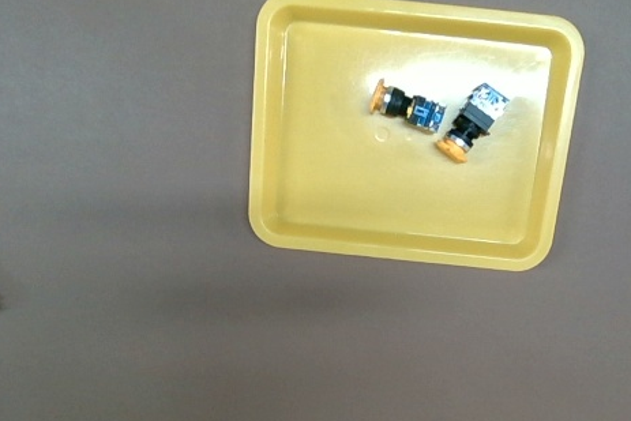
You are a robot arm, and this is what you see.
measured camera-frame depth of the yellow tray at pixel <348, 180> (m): 0.590
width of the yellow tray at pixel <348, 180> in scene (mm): 328
